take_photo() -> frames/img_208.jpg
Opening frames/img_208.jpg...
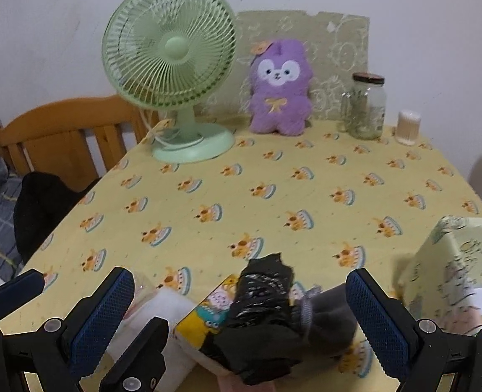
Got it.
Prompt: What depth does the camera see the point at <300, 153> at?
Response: 18.4 in

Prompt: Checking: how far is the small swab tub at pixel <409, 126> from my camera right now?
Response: 18.4 in

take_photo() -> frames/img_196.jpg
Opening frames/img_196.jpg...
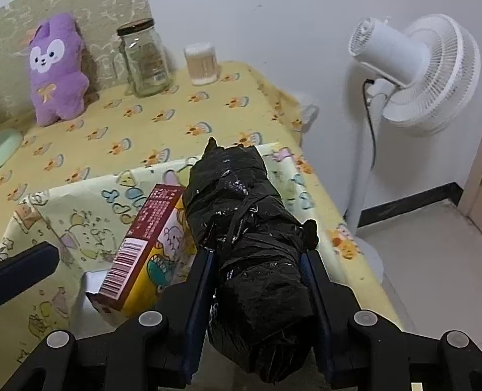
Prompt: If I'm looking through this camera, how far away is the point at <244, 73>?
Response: 22.1 in

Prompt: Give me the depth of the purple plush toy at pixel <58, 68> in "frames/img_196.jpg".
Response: 19.0 in

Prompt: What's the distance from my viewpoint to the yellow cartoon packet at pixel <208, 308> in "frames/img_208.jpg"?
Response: 7.0 in

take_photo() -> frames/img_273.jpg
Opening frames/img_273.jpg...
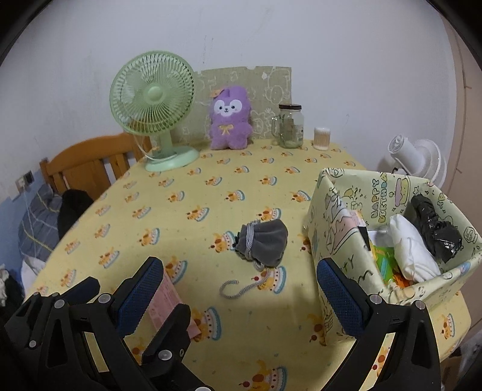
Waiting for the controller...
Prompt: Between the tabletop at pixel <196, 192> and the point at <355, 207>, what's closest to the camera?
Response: the point at <355, 207>

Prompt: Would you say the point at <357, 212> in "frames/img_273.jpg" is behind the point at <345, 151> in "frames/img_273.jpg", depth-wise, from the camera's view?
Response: no

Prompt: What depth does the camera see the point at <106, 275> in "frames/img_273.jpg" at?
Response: 7.7 in

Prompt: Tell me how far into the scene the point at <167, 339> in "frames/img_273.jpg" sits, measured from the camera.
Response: 2.8 in

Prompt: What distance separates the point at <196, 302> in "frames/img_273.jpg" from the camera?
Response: 6.8 in

